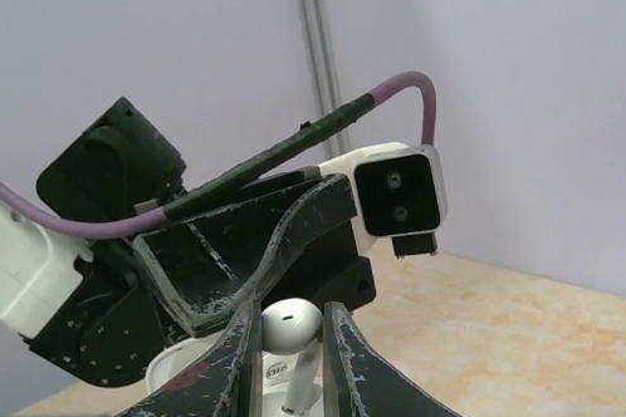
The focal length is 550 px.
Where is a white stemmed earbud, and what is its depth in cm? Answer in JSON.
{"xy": [292, 318], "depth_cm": 13.9}
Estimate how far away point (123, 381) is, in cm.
31.1
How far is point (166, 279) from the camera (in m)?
0.192
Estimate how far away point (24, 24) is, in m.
0.638
